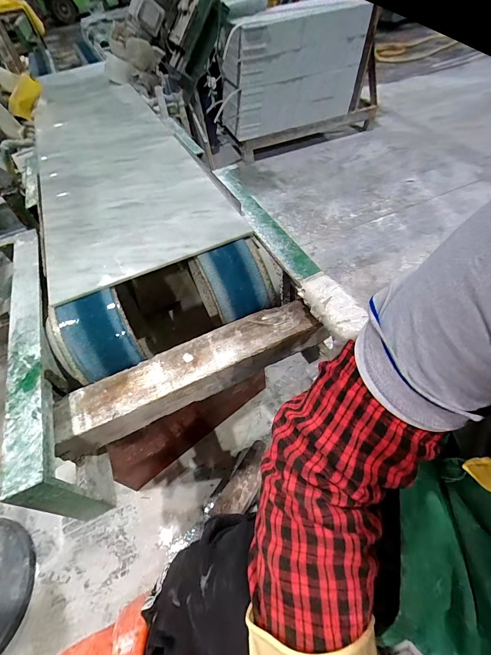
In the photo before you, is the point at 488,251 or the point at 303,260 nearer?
the point at 488,251

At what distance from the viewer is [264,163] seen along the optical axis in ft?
8.27

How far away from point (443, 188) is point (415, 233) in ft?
1.66

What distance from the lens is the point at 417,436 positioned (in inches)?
8.05

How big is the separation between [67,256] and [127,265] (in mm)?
157

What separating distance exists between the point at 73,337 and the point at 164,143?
746 mm

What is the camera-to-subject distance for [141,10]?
1.20m

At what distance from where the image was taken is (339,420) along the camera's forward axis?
21.8 cm

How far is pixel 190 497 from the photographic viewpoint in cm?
103.7

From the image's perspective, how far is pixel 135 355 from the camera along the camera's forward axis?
63.8cm

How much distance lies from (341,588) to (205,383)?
444 millimetres

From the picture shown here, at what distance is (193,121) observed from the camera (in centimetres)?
147.9

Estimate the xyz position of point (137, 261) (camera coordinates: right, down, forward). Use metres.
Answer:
(-0.232, -0.142, 0.661)

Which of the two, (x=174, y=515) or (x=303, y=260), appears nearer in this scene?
(x=303, y=260)

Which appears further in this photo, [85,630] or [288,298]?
[85,630]

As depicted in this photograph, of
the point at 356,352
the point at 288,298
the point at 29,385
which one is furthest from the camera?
the point at 288,298

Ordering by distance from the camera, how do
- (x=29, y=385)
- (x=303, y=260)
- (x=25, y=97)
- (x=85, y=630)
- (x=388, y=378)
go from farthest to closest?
(x=25, y=97) > (x=85, y=630) > (x=303, y=260) > (x=29, y=385) > (x=388, y=378)

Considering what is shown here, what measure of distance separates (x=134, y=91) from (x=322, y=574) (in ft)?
5.91

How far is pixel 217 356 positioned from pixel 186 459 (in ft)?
2.19

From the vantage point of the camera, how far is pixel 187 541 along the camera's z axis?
3.136 ft

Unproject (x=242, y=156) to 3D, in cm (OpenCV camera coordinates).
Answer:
(-2.5, -143.0, 258.0)

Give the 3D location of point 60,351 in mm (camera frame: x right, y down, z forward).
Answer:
(-363, 47, 604)

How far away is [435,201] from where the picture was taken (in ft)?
6.10
